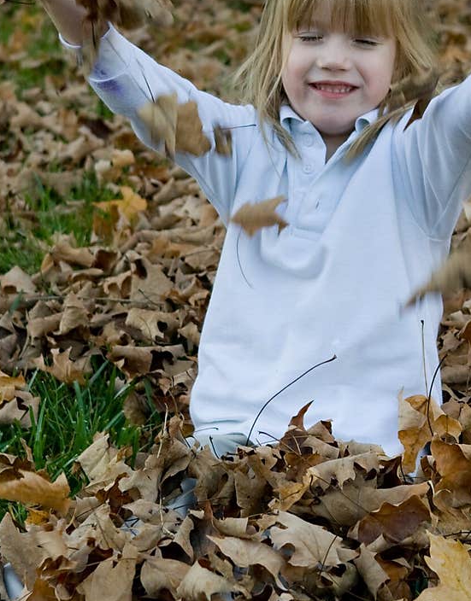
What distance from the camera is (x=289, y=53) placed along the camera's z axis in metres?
2.56

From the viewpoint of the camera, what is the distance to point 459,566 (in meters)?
2.09

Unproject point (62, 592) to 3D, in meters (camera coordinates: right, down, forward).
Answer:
(-0.33, 0.56, 2.16)

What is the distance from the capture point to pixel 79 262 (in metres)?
3.89

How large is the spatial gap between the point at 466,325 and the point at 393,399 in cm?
71

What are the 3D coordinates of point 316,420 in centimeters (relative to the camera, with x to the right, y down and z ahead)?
(18, 27, 247)

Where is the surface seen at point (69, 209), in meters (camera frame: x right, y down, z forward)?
(-0.65, -0.35, 4.41)

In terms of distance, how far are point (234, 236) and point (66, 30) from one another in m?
0.59

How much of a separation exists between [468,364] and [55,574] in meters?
1.36

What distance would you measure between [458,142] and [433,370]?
562 millimetres

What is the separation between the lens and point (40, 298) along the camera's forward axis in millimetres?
3626

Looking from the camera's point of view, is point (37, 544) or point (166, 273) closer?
point (37, 544)

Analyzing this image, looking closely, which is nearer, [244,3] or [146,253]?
[146,253]

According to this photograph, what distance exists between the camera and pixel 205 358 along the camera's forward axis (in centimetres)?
266

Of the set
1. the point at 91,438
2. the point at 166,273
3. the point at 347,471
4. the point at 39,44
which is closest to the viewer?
the point at 347,471

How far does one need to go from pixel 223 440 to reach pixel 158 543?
1.12 ft

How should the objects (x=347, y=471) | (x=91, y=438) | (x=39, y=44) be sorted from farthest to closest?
(x=39, y=44) → (x=91, y=438) → (x=347, y=471)

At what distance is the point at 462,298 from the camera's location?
340 centimetres

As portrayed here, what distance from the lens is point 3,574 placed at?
2362 mm

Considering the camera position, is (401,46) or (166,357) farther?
(166,357)

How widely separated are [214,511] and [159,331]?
1.04 m

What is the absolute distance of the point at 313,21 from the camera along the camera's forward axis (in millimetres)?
2525

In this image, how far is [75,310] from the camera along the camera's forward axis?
3.42m
